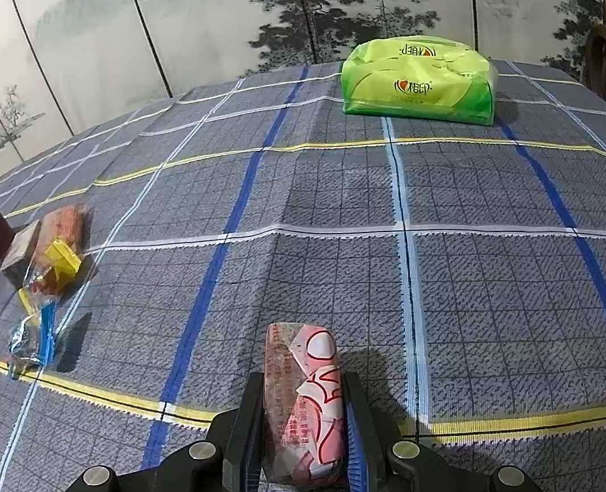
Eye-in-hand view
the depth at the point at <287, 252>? 18.8 centimetres
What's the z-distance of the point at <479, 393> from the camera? 11.1 centimetres
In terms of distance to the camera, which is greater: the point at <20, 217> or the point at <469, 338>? The point at <20, 217>
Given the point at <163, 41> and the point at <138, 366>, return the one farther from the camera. The point at <163, 41>
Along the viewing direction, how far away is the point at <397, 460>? 6.5 centimetres
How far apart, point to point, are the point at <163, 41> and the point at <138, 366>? 111.5 centimetres
